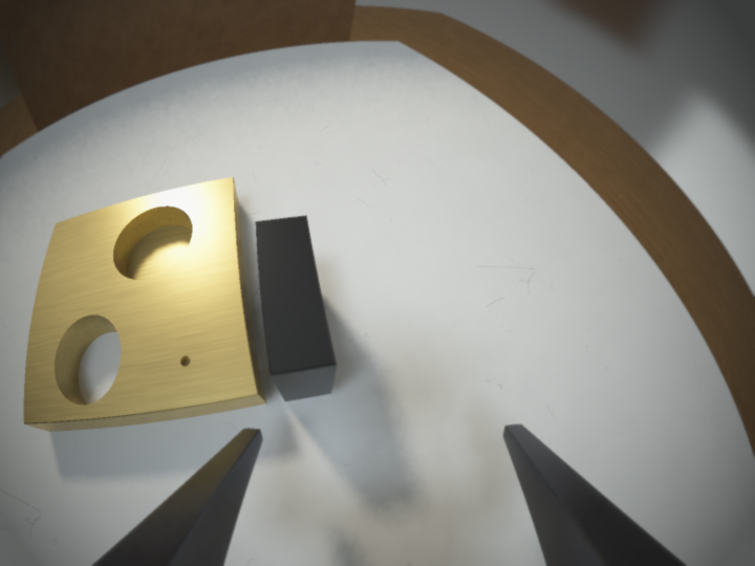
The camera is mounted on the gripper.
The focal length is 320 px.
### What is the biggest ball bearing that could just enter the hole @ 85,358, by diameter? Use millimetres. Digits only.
46

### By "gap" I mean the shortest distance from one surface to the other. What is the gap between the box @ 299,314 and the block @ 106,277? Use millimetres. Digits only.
9

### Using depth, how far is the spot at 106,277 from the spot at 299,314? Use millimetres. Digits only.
117

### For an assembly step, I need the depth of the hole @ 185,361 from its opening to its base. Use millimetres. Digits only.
5

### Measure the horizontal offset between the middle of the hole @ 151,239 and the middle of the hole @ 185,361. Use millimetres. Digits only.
74

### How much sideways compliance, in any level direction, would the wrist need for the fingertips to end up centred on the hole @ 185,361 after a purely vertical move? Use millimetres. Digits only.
84

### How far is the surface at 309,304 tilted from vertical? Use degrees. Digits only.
90

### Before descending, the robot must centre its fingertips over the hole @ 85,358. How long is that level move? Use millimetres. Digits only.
138

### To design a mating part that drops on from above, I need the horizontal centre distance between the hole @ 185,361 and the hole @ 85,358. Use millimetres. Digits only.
57

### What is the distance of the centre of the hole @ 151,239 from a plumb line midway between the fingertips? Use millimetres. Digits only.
150

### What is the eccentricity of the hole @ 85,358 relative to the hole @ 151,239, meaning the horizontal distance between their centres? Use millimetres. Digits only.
72

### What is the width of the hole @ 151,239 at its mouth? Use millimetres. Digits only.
51

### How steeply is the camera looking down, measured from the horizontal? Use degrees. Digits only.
57

